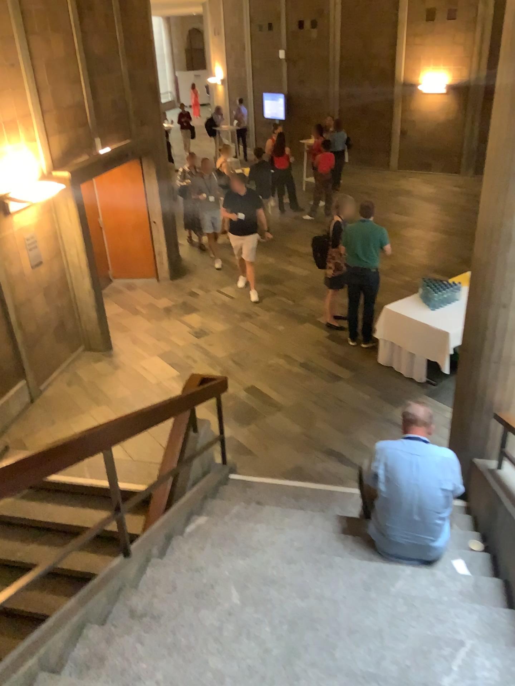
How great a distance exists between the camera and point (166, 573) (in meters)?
3.08

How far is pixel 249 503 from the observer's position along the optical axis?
4.19m

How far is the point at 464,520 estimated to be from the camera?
3732 mm

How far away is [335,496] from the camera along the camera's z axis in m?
4.37

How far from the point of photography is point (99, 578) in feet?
9.00

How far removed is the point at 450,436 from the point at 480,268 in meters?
1.36

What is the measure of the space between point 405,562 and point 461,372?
1547 mm

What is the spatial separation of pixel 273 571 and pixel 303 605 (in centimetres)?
40

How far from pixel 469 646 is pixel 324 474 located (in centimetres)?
231

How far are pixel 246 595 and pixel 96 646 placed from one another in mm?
799

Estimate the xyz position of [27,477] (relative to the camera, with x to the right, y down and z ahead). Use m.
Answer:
(-0.86, 0.53, 2.13)

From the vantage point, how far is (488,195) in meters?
3.71

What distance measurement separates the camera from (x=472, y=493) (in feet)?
13.7

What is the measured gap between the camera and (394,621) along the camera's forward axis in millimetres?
2646

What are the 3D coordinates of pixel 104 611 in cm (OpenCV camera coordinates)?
(-69, 125, 258)

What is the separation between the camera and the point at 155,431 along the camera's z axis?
10.2ft

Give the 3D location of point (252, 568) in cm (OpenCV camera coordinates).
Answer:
(-2, 131, 320)
